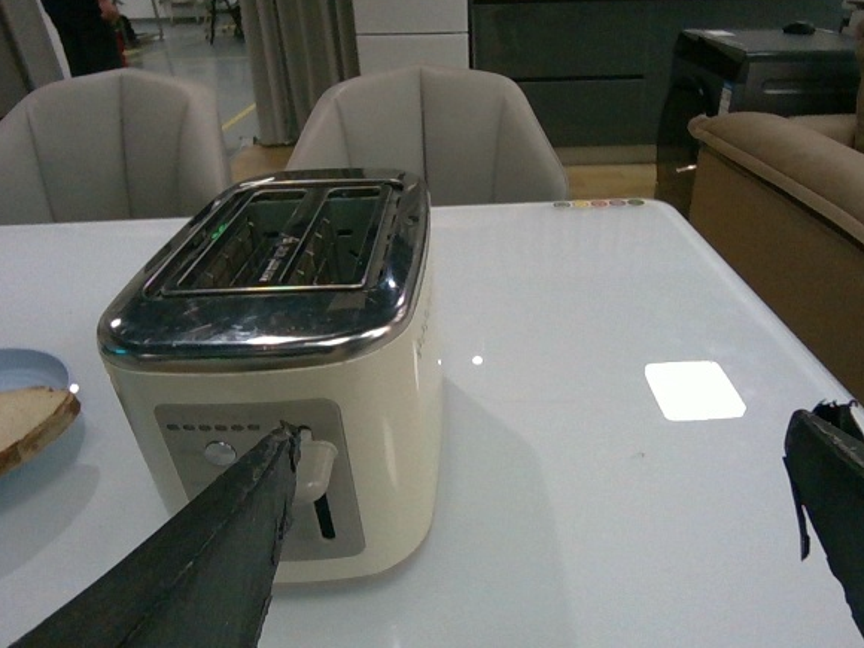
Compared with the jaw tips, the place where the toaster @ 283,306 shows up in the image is higher.
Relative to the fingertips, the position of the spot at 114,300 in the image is higher.
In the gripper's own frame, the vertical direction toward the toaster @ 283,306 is down.
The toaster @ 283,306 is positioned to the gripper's left.
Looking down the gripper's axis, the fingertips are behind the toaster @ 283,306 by 15.8 cm.
